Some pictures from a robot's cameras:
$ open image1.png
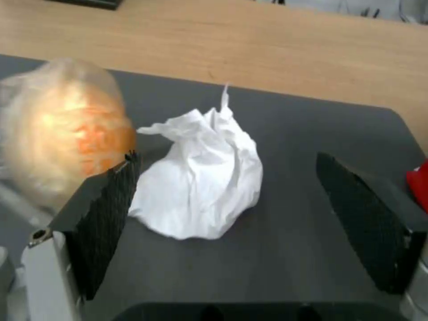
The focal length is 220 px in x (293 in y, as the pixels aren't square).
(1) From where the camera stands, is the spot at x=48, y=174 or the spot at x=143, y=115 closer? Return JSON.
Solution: {"result": "spot at x=48, y=174"}
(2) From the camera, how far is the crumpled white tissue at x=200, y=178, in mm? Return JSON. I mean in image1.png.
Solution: {"result_mm": 175}
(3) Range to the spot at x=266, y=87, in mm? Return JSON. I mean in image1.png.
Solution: {"result_mm": 287}
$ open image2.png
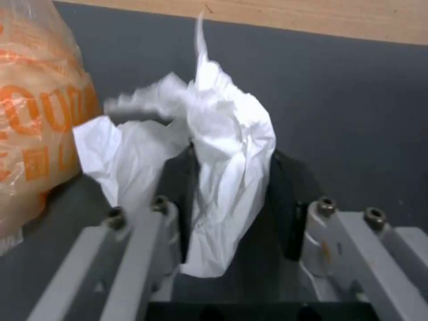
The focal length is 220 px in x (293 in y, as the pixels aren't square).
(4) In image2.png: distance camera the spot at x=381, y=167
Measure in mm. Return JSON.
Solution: {"result_mm": 136}
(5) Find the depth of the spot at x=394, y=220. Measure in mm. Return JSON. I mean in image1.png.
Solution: {"result_mm": 75}
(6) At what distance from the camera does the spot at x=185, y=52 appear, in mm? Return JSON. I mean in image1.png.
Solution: {"result_mm": 319}
